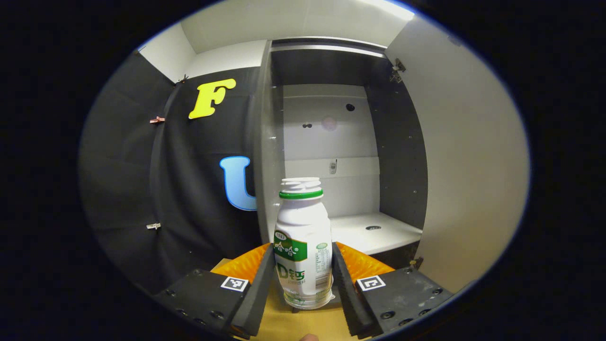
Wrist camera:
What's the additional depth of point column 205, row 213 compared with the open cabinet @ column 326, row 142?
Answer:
10.4cm
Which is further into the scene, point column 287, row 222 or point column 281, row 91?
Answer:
point column 281, row 91
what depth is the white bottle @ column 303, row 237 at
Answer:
10.0cm
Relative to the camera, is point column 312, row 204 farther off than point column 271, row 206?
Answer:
no
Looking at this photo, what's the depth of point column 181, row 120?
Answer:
65.5cm
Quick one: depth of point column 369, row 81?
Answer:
48.4cm
